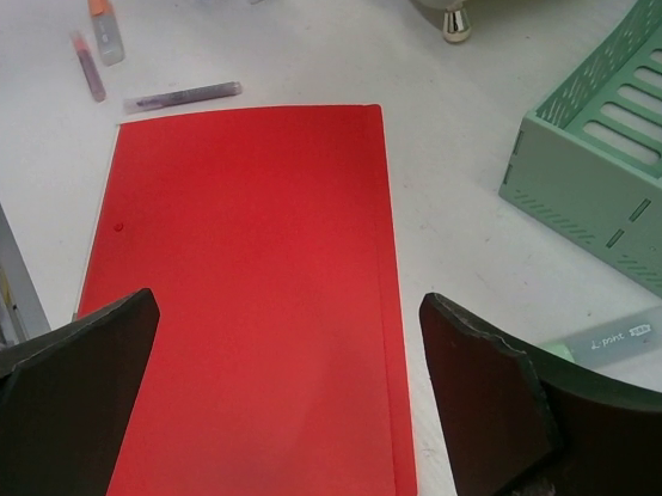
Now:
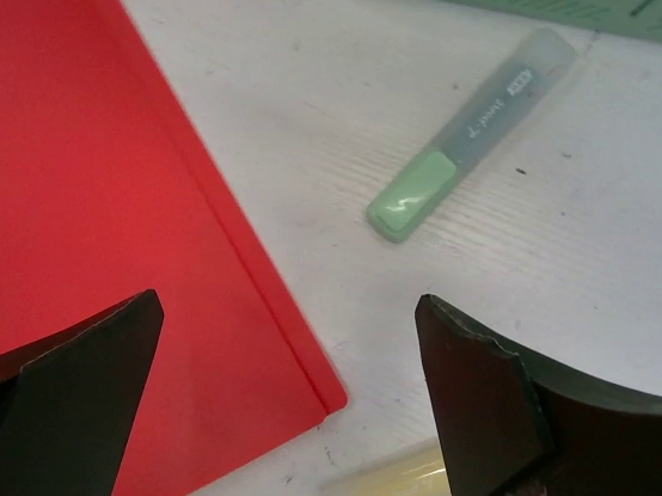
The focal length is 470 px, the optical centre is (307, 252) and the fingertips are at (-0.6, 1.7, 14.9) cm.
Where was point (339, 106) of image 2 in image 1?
[501, 287]
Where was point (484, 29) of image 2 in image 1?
[623, 287]
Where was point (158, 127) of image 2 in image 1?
[372, 240]
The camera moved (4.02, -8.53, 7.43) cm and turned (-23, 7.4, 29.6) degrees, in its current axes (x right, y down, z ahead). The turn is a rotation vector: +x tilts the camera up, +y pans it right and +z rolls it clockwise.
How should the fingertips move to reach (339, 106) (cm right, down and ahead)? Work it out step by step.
Same point in image 1: (501, 287)
Lens distortion: small
Without the rotation = (501, 287) rotated by (23, -7.4, -29.6) degrees = (391, 11)
Shift in y = 11 − 106 = -95 px
Pixels from centre = 11 − 252 = -241 px
Depth = (focal length × move down − pixels from centre × move ahead) / shift = (470 × (-8.53) − (-241) × 7.43) / (-95) = (-4009.1 − (-1790.63)) / (-95) = -2218.47 / (-95) = 23.4 cm
Right of the camera = (x − centre x) × depth / focal length = (339 − 307) × 23.4 / 470 = 1.6 cm
Down from the camera = (y − centre y) × depth / focal length = (106 − 252) × 23.4 / 470 = -7.3 cm
From the fingertips = (right, down, depth) − fingertips = (1.6, -7.3, 23.4) − (-0.6, 1.7, 14.9) = (2.2, -9.0, 8.5) cm
Is that point where the fingertips would close? no
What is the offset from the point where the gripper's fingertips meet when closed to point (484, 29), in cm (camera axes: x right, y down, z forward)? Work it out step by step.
Same point in image 1: (623, 287)
Lens distortion: small
Without the rotation = (623, 287) rotated by (23, -7.4, -29.6) degrees = (501, -52)
Shift in y = -52 − 29 = -81 px
Pixels from centre = -52 − 252 = -304 px
Depth = (focal length × move down − pixels from centre × move ahead) / shift = (470 × (-8.53) − (-304) × 7.43) / (-81) = (-4009.1 − (-2258.72)) / (-81) = -1750.38 / (-81) = 21.6 cm
Right of the camera ≈ 8.2 cm
Down from the camera ≈ -10.4 cm
From the fingertips = (right, down, depth) − fingertips = (8.2, -10.4, 21.6) − (-0.6, 1.7, 14.9) = (8.8, -12.1, 6.7) cm
Is that point where the fingertips would close? no
